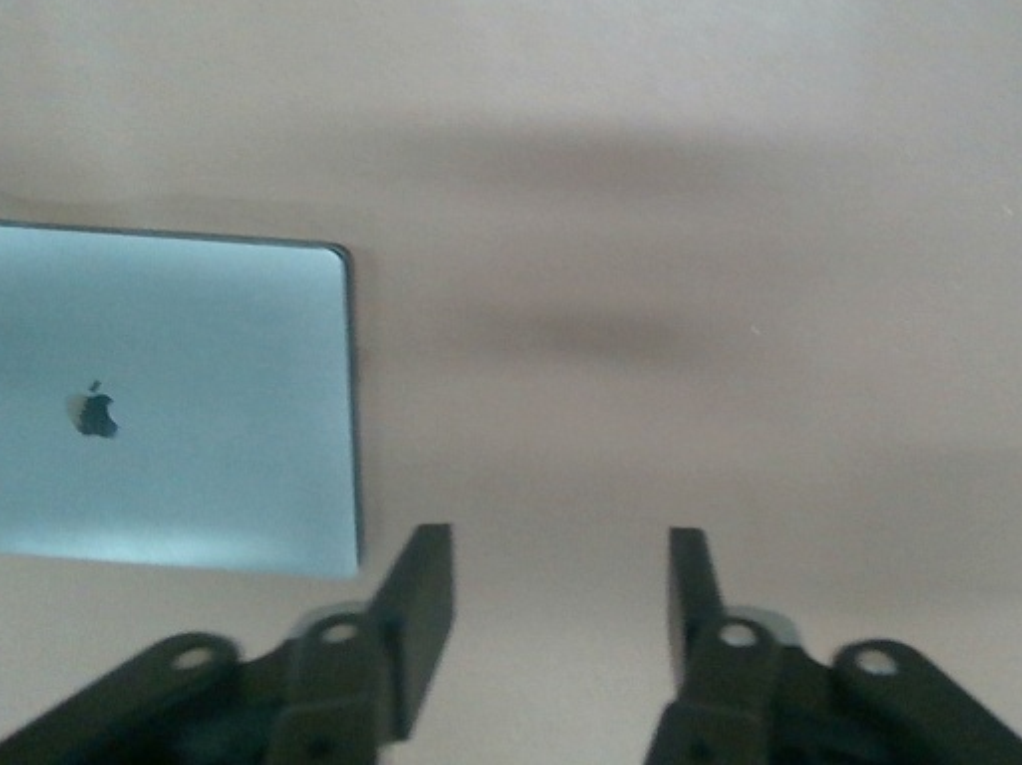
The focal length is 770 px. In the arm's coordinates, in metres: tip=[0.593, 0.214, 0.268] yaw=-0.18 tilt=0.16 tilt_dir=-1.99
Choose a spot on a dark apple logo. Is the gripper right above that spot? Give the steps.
Dark apple logo: at (88, 407)
Where the gripper would land: (608, 267)
Gap right in the image ≈ -0.302 m
Gap up in the image ≈ -0.080 m
Image right, in the arm's axes = (cos(yaw), sin(yaw)) = (cos(-0.18), sin(-0.18)) = (0.984, -0.179)
Image up, in the arm's axes = (-sin(yaw), cos(yaw)) = (0.179, 0.984)
Move = gap right * image right + gap up * image up = -0.302 * (0.984, -0.179) + (-0.080) * (0.179, 0.984) = (-0.311, -0.025) m
Target = tip + move = (0.593, 0.214) + (-0.311, -0.025) = (0.282, 0.189) m
Distance to move = sqrt((-0.311)^2 + (-0.025)^2) = 0.312 m
Lined up (within 0.02 m)? 0.312 >= 0.02, so no
